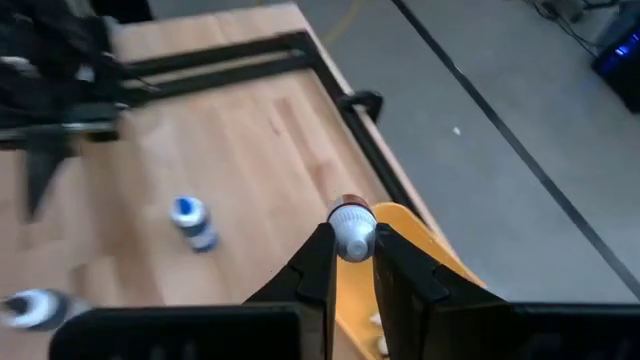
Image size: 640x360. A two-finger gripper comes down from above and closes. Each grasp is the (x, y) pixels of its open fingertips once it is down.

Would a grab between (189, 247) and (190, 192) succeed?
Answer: Yes

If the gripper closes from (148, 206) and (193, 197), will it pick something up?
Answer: No

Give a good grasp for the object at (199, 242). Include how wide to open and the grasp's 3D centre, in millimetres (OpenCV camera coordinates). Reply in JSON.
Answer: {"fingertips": [[167, 223], [212, 213]], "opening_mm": 44, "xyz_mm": [-140, 39, 335]}

